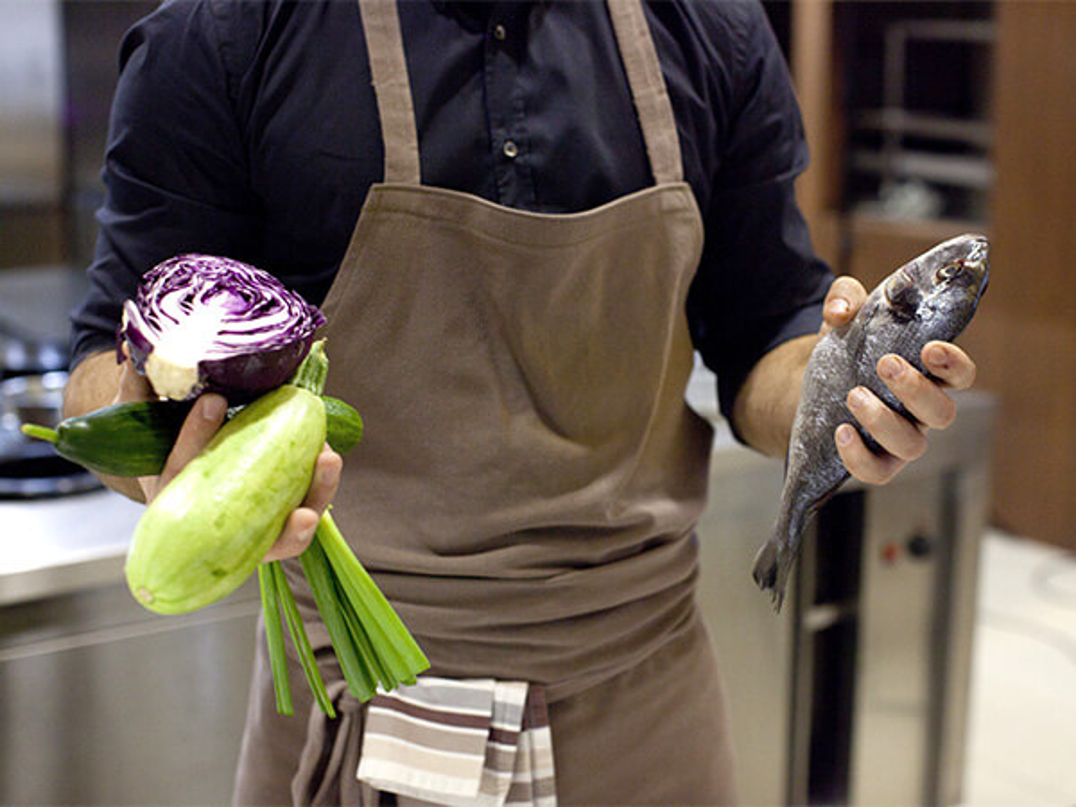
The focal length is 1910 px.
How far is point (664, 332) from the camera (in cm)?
155.8
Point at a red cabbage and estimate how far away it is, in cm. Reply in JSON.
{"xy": [216, 329], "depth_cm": 112.6}
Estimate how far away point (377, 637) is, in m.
1.25
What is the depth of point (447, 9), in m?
1.51
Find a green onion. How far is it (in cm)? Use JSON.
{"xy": [338, 607], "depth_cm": 124.4}
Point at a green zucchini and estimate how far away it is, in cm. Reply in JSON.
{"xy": [155, 436], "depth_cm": 114.5}
